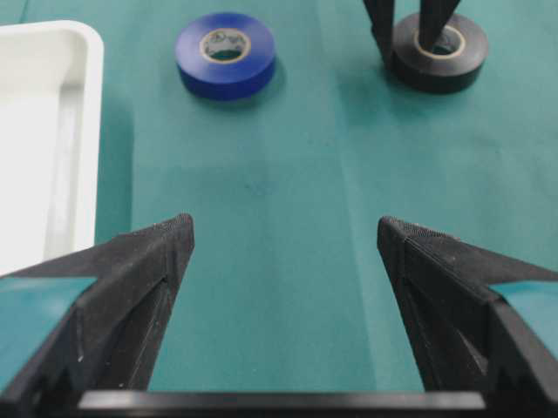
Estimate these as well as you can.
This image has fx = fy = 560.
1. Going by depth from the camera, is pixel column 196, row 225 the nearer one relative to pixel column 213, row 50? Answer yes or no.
Yes.
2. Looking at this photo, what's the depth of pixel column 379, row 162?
Roughly 0.375 m.
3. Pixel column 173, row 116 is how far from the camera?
Roughly 0.400 m.
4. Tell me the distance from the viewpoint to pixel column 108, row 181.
Roughly 0.370 m.
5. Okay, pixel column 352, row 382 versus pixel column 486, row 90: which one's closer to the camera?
Pixel column 352, row 382.
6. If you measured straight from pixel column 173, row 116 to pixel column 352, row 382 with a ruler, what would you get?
Roughly 0.222 m.
